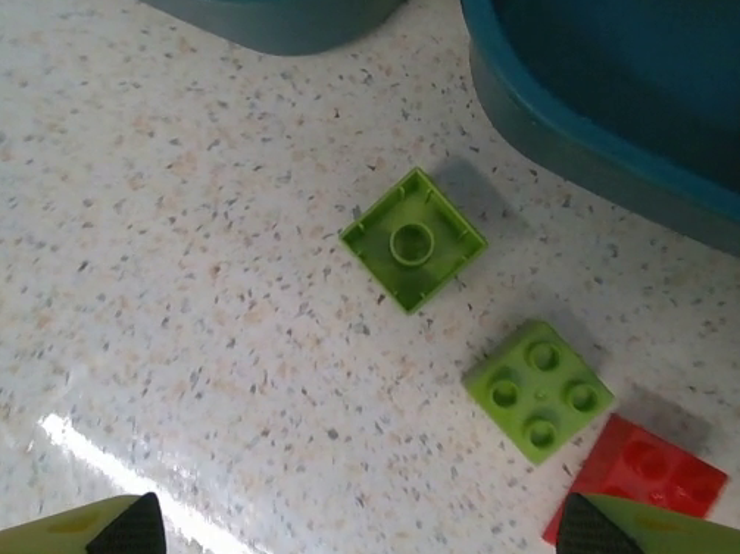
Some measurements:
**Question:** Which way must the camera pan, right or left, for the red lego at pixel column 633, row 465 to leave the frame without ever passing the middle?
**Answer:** Left

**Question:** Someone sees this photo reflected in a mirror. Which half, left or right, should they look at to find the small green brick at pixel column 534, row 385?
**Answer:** Left

